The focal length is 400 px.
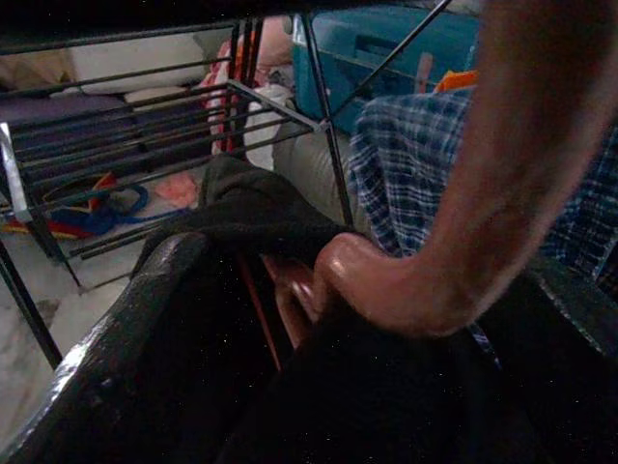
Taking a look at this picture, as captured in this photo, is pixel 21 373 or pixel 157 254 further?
pixel 21 373

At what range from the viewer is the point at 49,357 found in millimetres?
522

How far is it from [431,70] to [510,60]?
69.4cm

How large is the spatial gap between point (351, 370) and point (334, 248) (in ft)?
0.081

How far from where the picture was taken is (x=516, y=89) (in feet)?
0.205

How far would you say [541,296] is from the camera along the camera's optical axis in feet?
0.216

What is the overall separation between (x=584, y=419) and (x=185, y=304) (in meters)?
0.068

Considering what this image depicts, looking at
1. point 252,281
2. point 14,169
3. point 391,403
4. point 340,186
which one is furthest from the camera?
point 340,186

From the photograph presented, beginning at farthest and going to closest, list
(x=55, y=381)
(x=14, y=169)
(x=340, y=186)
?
(x=340, y=186) > (x=14, y=169) > (x=55, y=381)

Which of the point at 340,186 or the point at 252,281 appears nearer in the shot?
the point at 252,281

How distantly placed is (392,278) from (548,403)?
0.112ft

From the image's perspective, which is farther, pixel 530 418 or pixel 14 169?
pixel 14 169

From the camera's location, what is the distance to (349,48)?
816 mm

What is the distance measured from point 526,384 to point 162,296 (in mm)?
65

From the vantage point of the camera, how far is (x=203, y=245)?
0.284 feet

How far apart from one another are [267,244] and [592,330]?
6.7 cm

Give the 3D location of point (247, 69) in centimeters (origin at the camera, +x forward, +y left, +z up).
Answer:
(103.9, 16.9, 43.3)

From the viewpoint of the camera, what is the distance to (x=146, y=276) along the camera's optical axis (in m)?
0.070

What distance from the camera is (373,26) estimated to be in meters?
0.762

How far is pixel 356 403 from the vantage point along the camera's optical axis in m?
0.076

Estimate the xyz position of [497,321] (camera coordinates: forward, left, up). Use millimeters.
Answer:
(73, -35, -17)

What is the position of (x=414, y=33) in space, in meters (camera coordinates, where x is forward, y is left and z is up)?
(0.461, -0.122, 0.235)

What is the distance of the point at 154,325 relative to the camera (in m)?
0.062
